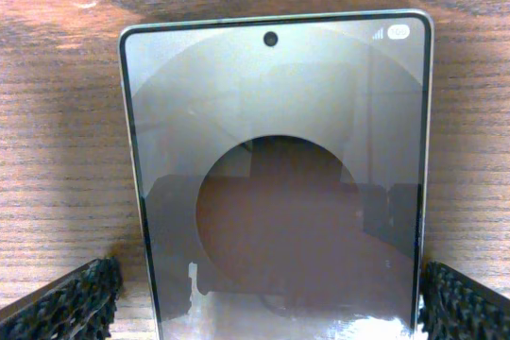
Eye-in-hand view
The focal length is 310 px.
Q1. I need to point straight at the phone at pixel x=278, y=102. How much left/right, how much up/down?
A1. Right by 0.0 in, then up by 2.1 in

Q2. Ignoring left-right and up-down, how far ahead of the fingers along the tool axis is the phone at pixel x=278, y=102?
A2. Approximately 0.3 in

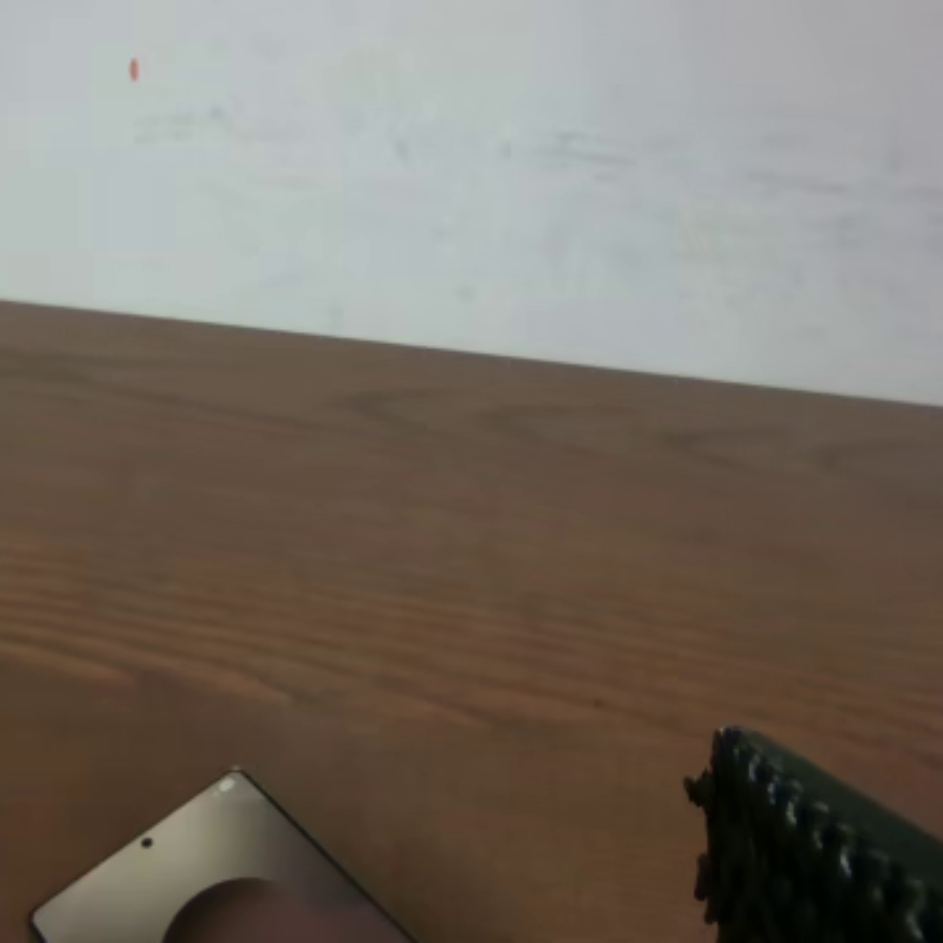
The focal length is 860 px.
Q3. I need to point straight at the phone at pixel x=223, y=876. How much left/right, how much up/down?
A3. Left by 1.4 in, then down by 5.7 in

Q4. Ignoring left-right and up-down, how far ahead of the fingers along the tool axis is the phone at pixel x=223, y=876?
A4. Approximately 4.0 in

